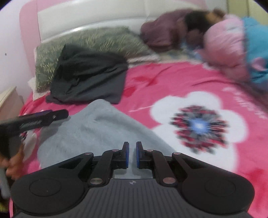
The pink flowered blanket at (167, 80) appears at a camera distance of 38.2 centimetres.
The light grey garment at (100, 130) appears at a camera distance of 19.0 centimetres.
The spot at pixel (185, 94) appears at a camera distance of 31.8 centimetres.
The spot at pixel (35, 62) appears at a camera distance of 34.5 centimetres.
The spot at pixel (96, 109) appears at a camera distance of 21.9 centimetres.
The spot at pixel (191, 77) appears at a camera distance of 38.9 centimetres.
